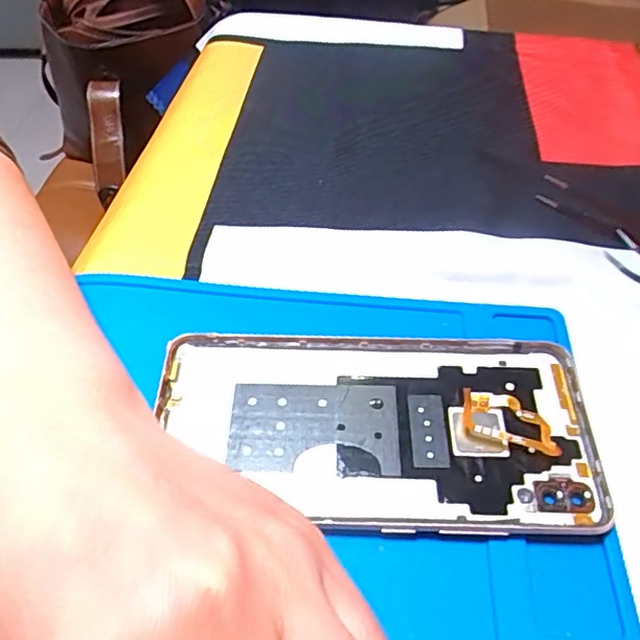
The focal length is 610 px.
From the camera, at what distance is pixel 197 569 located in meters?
0.116

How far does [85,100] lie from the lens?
70.0cm

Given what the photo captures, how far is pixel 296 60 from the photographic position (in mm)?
413

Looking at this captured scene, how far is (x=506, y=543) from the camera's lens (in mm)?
191

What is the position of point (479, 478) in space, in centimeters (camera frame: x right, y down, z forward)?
(5.4, 5.3, 20.4)

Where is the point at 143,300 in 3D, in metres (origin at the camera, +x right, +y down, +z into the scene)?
(-0.076, -0.008, 0.262)

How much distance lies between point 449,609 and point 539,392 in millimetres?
85

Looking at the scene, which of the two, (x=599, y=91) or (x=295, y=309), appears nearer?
(x=295, y=309)

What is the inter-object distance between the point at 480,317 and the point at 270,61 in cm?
25.0

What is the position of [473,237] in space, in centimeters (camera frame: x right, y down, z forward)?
(7.3, -3.9, 28.8)

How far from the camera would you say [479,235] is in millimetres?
287

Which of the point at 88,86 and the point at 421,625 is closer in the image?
the point at 421,625

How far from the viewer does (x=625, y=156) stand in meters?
0.336

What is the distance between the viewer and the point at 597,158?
337 mm

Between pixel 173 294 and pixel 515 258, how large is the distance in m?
0.165

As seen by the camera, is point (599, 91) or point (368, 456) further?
point (599, 91)

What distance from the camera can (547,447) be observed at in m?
0.207

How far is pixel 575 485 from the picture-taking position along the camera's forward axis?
202mm

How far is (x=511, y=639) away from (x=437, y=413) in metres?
0.074

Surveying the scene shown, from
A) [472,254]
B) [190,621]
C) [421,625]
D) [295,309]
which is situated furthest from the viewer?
[472,254]

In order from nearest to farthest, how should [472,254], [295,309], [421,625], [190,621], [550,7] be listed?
1. [190,621]
2. [421,625]
3. [295,309]
4. [472,254]
5. [550,7]

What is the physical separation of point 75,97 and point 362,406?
66.6 centimetres

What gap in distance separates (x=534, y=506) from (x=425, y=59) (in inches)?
13.12
